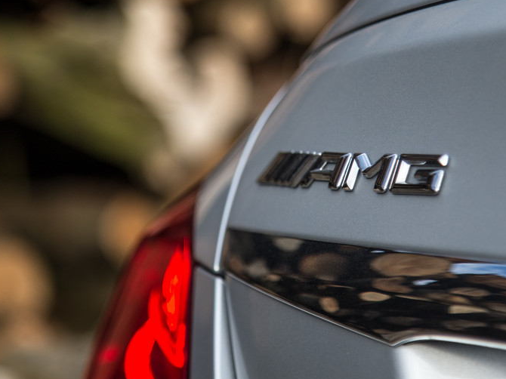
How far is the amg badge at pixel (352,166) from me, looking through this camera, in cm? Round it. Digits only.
95
